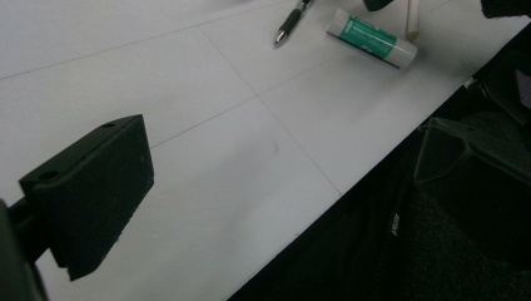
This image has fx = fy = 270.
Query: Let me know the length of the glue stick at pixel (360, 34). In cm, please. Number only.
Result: 9.6
